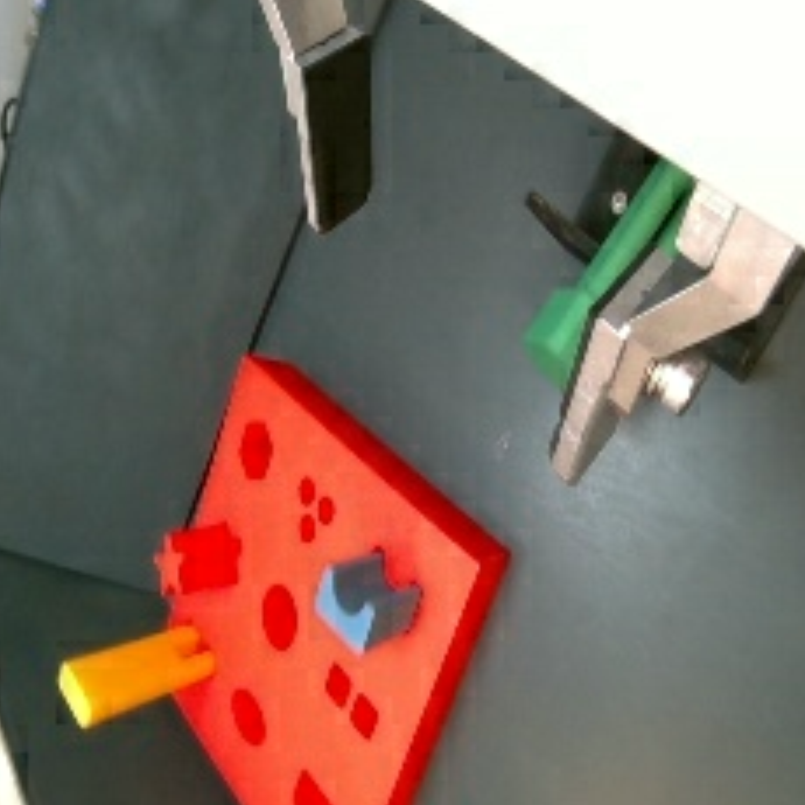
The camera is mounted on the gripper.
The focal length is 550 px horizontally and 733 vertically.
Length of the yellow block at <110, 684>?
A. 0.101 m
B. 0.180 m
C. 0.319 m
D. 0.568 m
A

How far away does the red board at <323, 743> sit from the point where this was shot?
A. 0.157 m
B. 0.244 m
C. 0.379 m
C

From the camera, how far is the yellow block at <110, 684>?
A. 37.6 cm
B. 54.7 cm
A

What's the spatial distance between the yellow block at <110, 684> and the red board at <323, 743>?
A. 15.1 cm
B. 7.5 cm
A

